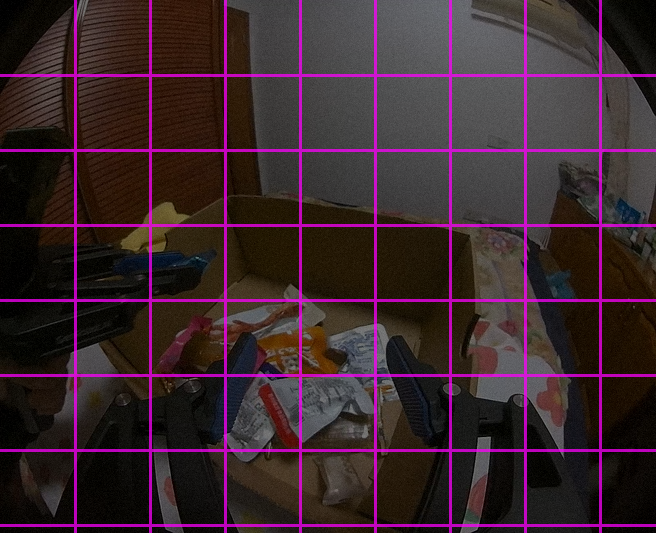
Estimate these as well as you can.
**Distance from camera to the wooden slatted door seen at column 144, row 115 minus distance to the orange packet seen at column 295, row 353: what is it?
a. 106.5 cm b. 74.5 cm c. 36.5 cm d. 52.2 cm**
c

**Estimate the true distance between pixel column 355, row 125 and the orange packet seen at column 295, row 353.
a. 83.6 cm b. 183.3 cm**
b

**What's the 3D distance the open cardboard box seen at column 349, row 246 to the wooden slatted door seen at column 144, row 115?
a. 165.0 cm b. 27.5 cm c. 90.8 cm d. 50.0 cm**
c

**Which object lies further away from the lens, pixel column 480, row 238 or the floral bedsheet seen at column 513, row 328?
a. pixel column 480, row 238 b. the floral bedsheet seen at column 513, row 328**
a

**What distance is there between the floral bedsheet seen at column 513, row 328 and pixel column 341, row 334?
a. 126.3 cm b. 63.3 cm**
b

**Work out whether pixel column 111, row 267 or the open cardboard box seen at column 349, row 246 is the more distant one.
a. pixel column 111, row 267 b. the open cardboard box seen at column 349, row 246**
b

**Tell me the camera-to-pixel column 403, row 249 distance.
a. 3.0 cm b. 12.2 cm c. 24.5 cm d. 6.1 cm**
c

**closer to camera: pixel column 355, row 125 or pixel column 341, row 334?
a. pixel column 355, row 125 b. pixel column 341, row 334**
b

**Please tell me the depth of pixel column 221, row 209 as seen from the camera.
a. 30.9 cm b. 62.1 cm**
a

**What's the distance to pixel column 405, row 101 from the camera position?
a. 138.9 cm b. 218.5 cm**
a

